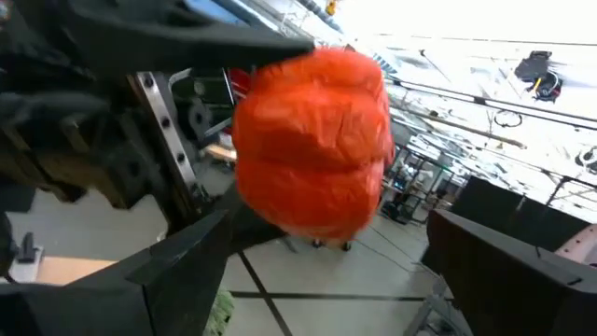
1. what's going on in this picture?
a blurry, lumpy red-orange object is up close among black gripper parts, with a tilted view of a cluttered workshop or lab-like room behind it.
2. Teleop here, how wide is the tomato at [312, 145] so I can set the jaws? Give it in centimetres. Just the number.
6.4
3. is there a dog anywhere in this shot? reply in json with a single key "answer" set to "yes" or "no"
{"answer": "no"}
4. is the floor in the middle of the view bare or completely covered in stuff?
it's mostly bare, with dark lines running across it.
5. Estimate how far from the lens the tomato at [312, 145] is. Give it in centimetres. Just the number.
10.4
